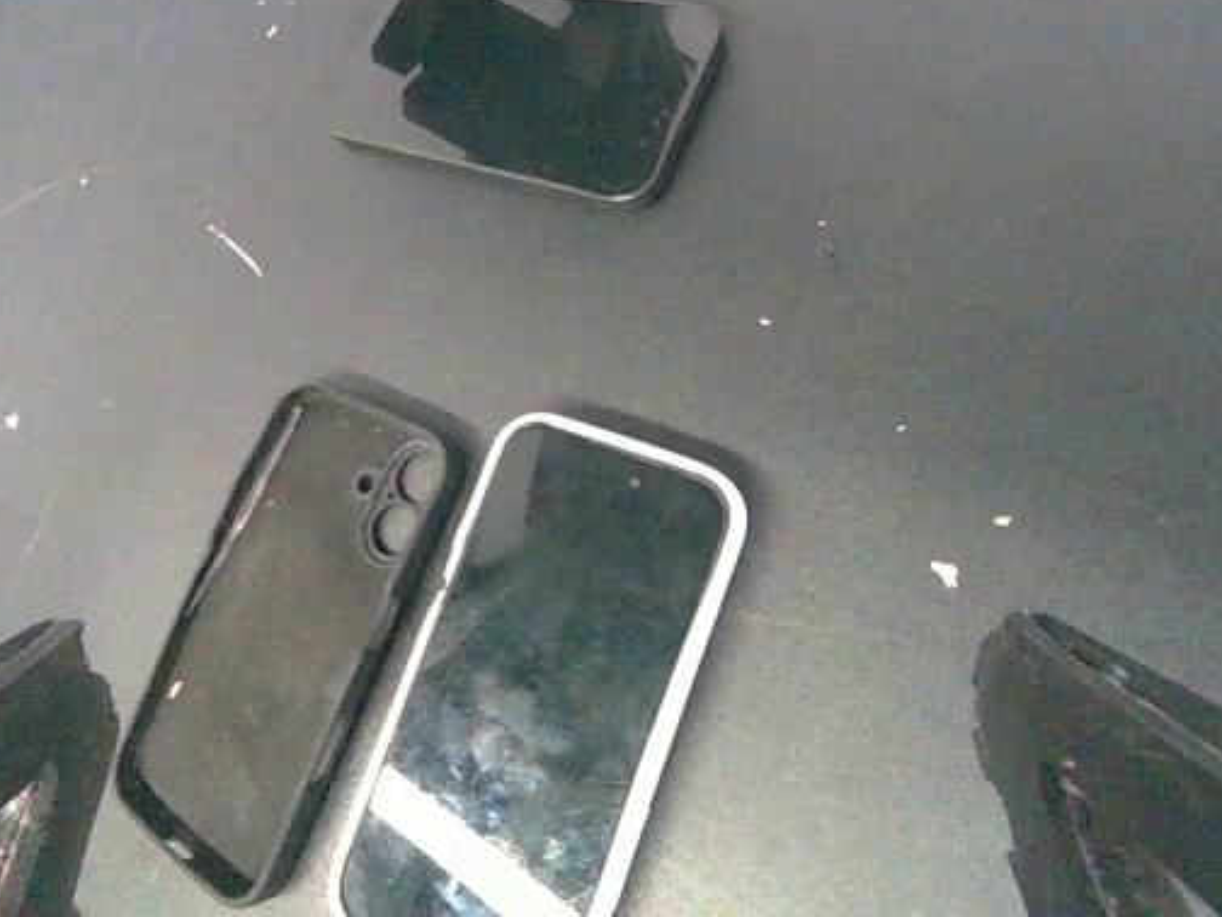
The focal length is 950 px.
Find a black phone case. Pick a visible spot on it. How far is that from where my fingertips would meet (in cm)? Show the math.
Where the fingertips would meet: pixel (541, 668), depth ≈ 9.6 cm
Black phone case: pixel (277, 639), depth ≈ 30.8 cm
Forward = object depth − fingertip depth = 30.8 − 9.6 = 21.2 cm
Right of the fingertips ≈ -8.0 cm
Down from the fingertips ≈ 6.5 cm
Straight-line distance = √(forward² + right² + down²) = √(21.2² + (-8.0)² + 6.5²) = 23.6 cm
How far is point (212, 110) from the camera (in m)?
0.411
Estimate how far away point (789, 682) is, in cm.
23.3
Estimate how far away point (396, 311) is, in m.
0.328
